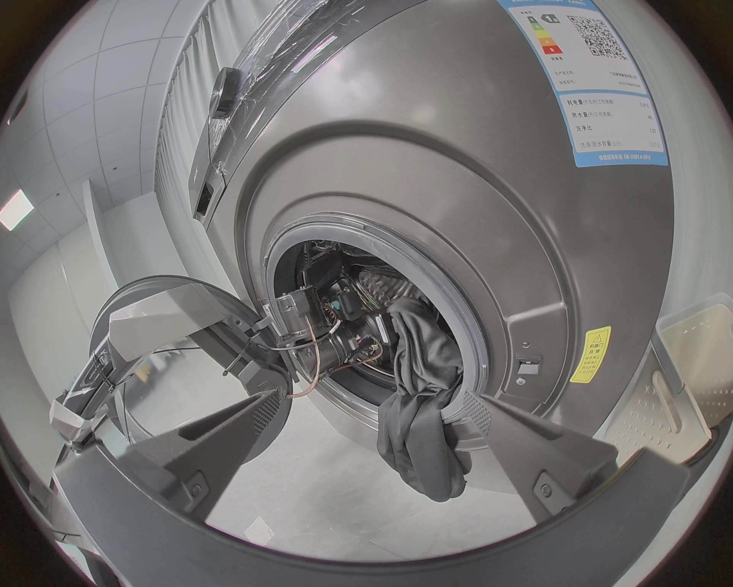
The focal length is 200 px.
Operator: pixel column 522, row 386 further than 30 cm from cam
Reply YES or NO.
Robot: NO
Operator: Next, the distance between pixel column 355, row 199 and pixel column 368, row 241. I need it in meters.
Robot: Just about 0.034 m.
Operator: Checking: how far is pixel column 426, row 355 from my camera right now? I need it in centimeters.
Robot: 23.5 cm from the camera.
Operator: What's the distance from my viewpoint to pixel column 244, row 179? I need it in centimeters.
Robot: Close to 17.9 cm.
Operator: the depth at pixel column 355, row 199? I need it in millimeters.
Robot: 143 mm or so.
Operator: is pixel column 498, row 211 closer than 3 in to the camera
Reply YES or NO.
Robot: NO
